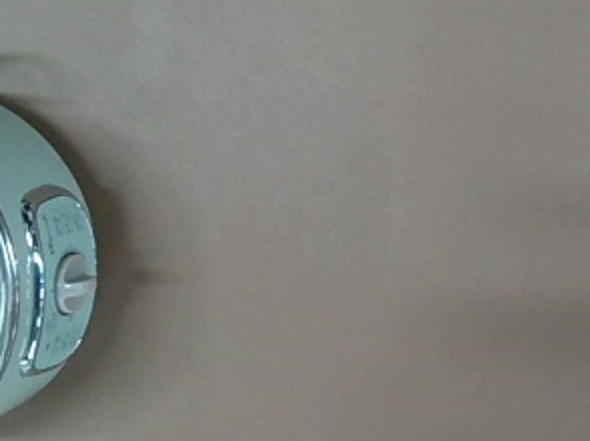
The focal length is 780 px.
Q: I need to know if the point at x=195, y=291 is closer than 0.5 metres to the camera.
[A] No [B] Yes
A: [A] No
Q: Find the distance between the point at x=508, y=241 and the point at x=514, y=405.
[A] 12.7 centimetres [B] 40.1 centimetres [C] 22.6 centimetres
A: [A] 12.7 centimetres
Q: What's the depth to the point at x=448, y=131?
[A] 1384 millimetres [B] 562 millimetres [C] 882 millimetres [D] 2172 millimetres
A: [B] 562 millimetres
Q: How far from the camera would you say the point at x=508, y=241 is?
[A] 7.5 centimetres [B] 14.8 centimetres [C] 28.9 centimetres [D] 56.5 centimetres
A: [D] 56.5 centimetres
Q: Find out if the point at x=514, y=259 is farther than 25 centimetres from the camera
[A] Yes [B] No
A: [A] Yes
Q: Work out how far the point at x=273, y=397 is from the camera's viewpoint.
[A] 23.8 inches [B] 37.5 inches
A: [A] 23.8 inches
